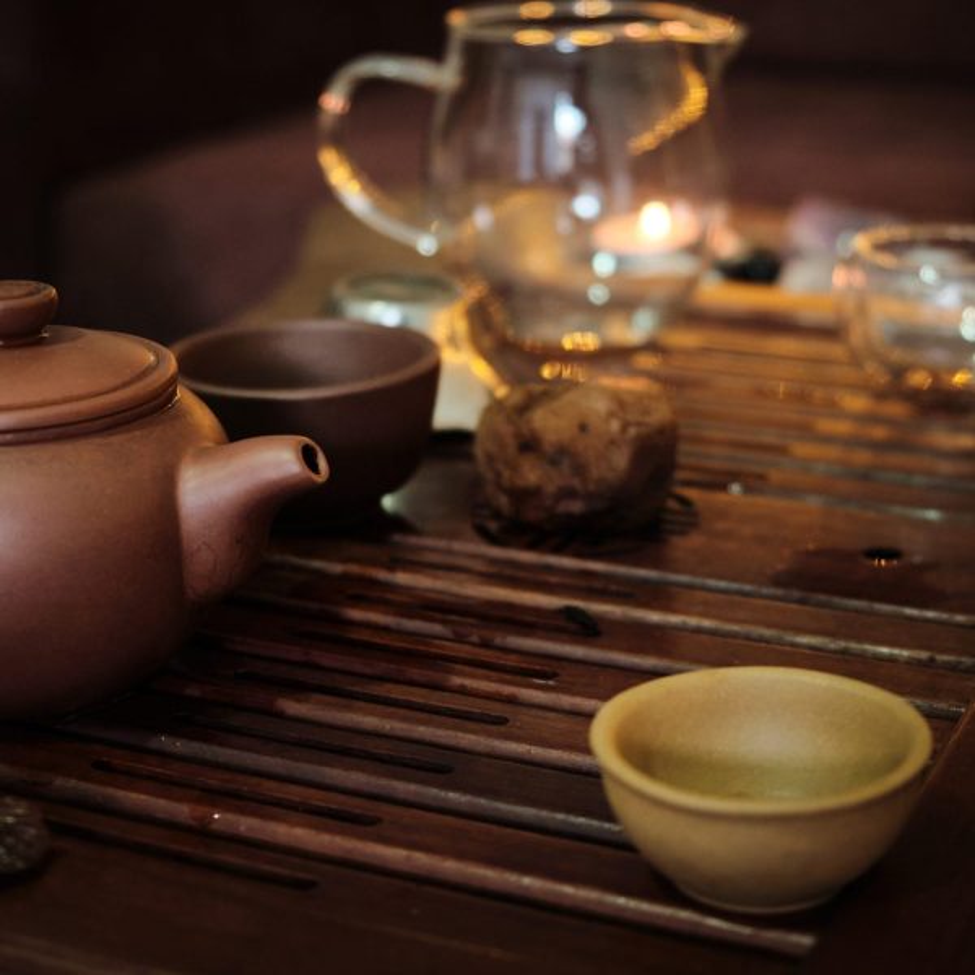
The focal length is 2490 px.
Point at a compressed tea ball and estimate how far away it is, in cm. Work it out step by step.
Pixel: (577, 454)
Endpoints: (476, 459), (675, 449)
Span in the image = √((675 - 476)² + (459 - 449)²) = 199 px
Real span ≈ 5.0 cm
Distance = focal length · real span / span in the image = 2490 · 5.0 / 199 = 62.6 cm
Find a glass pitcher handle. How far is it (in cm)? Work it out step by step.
Pixel: (346, 164)
Endpoints: (368, 56), (376, 229)
Span in the image = √((376 - 368)² + (229 - 56)²) = 173 px
Real span ≈ 5.5 cm
Distance = focal length · real span / span in the image = 2490 · 5.5 / 173 = 79.2 cm
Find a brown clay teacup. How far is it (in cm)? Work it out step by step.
Pixel: (759, 780)
Endpoints: (603, 774), (918, 787)
Span in the image = √((918 - 603)² + (787 - 774)²) = 315 px
Real span ≈ 6.2 cm
Distance = focal length · real span / span in the image = 2490 · 6.2 / 315 = 49.0 cm
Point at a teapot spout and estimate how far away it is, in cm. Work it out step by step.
Pixel: (238, 506)
Endpoints: (184, 584), (286, 437)
Span in the image = √((286 - 184)² + (584 - 437)²) = 179 px
Real span ≈ 3.9 cm
Distance = focal length · real span / span in the image = 2490 · 3.9 / 179 = 54.3 cm
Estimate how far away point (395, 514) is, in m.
0.651
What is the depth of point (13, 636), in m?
0.520
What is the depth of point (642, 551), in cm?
62.7
